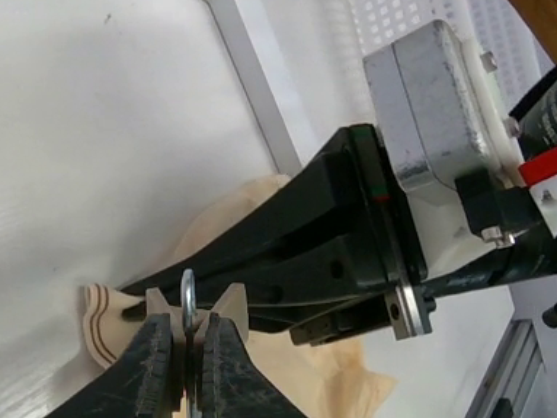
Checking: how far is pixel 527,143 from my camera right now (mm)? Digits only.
213
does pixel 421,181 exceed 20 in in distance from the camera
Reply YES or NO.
NO
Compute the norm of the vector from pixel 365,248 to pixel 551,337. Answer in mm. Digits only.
762
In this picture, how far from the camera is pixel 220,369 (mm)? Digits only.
100
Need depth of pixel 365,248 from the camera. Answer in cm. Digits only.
19.9
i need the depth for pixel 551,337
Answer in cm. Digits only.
84.8
